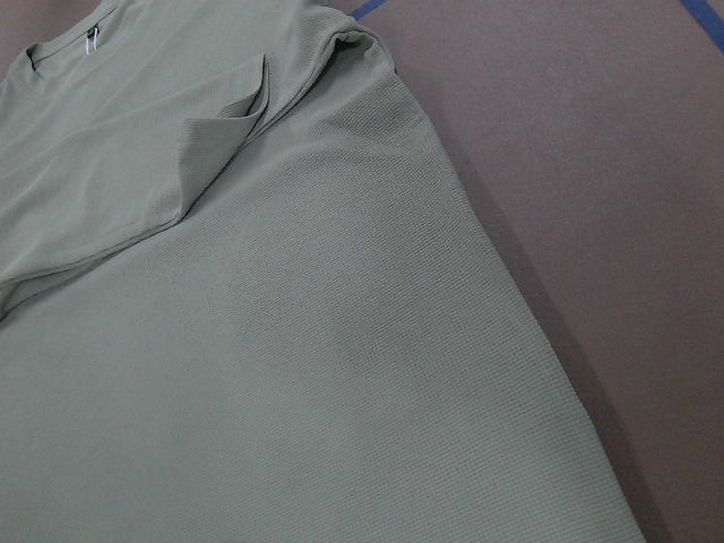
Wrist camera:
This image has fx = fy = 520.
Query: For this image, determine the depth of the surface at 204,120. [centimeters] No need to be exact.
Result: About 37 centimeters
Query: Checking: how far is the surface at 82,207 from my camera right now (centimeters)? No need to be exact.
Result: About 45 centimeters
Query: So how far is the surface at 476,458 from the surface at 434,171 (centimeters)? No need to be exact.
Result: About 17 centimeters
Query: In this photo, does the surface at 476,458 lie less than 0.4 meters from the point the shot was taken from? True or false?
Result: True
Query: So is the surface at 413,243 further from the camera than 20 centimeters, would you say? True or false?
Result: True
